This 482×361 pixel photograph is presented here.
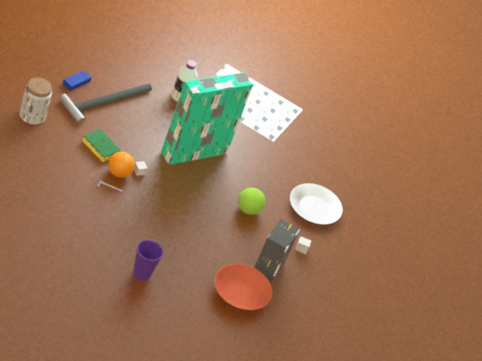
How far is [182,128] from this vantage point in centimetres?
435.5

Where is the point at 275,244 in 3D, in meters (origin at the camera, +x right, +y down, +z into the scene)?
(0.096, 0.181, 4.137)

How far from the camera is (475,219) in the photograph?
4.679 m

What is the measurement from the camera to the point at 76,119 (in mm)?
4463

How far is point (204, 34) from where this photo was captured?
4949mm

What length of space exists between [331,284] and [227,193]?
16.84 inches

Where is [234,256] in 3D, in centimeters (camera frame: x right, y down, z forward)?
(-1.9, 21.9, 426.9)

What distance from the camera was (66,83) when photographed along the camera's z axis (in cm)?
456.1

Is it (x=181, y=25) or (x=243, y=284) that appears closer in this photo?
(x=243, y=284)

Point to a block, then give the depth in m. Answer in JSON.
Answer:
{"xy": [303, 245], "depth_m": 4.337}

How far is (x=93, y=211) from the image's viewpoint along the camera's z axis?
13.895 feet

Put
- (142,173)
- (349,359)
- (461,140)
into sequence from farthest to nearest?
1. (461,140)
2. (142,173)
3. (349,359)

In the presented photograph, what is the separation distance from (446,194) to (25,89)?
1382 mm

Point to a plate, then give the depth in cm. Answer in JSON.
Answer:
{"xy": [315, 204], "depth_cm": 451.4}

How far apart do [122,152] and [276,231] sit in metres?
0.533

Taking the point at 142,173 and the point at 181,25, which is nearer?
the point at 142,173

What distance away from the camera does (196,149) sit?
14.657 feet

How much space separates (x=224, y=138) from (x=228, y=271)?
49.2 cm

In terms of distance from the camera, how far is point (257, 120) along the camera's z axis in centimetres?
471.6
